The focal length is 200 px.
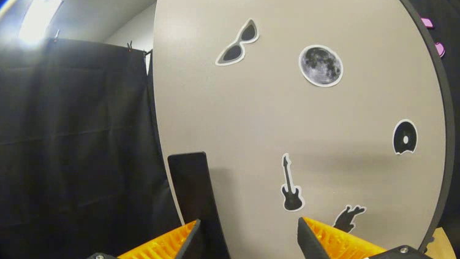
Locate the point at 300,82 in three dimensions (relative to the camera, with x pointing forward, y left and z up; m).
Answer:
(0.170, -0.064, 0.050)

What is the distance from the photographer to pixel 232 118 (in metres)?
0.18

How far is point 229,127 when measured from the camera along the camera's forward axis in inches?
7.23

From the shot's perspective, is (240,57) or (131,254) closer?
(131,254)

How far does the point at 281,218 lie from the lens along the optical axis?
0.565ft

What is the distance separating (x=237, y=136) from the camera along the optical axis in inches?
7.17

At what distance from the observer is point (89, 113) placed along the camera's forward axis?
75.8 centimetres

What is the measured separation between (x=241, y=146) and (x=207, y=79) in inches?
3.15

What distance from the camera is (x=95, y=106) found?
2.604 feet

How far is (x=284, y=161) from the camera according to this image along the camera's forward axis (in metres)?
0.17

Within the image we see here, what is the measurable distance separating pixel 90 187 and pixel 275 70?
89.1cm

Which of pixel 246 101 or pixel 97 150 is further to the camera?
pixel 97 150

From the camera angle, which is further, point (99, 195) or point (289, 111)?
point (99, 195)

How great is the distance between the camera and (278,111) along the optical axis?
0.17 metres

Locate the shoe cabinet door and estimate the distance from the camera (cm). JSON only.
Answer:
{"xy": [294, 131], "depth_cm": 17.2}

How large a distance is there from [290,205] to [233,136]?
92 mm

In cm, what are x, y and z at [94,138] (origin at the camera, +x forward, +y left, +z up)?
(75.8, 61.9, -3.9)

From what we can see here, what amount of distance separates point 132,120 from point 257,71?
0.98 metres
